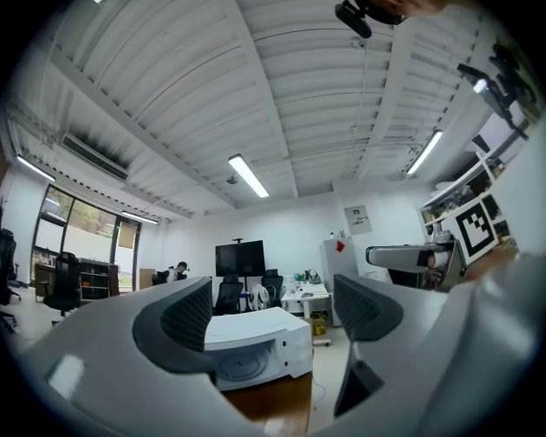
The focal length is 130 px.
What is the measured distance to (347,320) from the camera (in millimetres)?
64

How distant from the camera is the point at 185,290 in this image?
56 millimetres

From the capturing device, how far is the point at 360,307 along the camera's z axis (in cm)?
5.5

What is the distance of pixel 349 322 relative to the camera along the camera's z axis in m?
0.061
